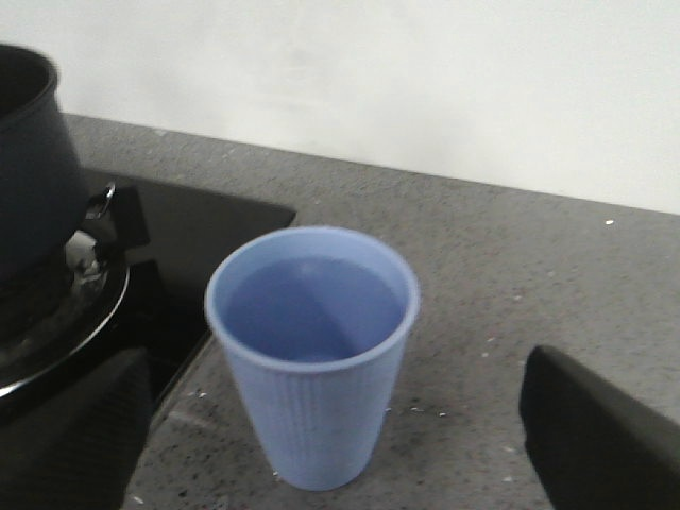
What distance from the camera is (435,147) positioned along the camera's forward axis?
47.4 cm

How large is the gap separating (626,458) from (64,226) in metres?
0.291

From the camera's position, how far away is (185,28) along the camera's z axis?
0.478 metres

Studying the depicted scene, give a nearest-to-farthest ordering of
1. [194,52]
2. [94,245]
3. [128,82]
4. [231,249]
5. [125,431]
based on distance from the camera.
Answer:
[125,431]
[94,245]
[231,249]
[194,52]
[128,82]

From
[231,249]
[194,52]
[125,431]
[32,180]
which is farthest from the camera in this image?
[194,52]

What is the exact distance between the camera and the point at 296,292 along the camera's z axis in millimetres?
249

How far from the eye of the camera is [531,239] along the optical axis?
41.3 centimetres

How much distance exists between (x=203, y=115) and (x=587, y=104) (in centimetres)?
35.3

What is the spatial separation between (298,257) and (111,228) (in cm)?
19.6

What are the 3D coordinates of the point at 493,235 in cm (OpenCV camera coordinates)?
(11.9, -0.7, 41.6)

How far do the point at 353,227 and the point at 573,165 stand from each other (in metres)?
0.198

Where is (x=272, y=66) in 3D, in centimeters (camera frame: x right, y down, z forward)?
(-6.5, -16.1, 47.3)

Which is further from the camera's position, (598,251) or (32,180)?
(598,251)

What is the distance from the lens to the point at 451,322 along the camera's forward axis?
34.1cm

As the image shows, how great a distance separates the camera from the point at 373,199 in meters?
0.453

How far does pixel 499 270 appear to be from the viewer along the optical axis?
38.4 cm

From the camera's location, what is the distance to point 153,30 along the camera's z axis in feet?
1.605

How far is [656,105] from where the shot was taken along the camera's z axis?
15.85 inches

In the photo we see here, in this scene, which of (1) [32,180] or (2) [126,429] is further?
(1) [32,180]

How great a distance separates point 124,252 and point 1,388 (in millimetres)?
131

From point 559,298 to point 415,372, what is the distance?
0.411 feet

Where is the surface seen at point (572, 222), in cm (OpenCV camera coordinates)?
(18.7, -1.7, 43.0)
